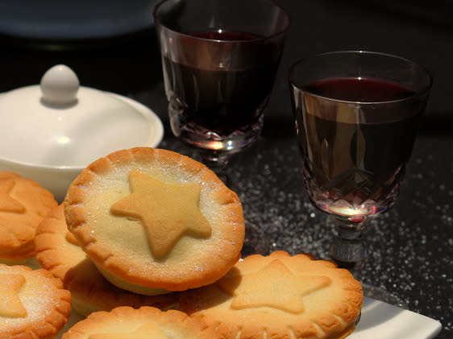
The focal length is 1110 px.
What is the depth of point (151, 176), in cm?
46.7
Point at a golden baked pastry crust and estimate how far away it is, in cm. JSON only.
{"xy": [130, 234], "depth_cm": 44.3}
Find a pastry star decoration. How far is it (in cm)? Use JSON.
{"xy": [272, 288], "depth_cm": 44.9}
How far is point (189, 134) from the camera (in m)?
0.531
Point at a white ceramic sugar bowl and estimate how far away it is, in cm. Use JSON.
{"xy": [55, 130], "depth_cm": 53.9}
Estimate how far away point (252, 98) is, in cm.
51.6
